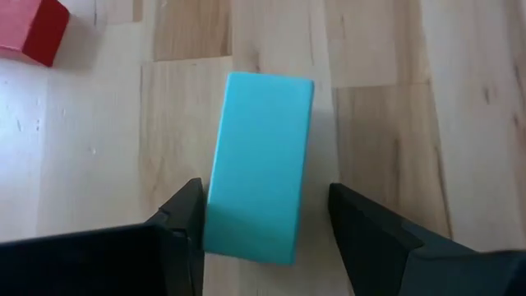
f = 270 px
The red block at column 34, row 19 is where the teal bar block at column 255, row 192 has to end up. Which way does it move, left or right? left
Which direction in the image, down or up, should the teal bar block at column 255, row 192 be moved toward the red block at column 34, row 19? up
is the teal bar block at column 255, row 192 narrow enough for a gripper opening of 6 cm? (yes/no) yes
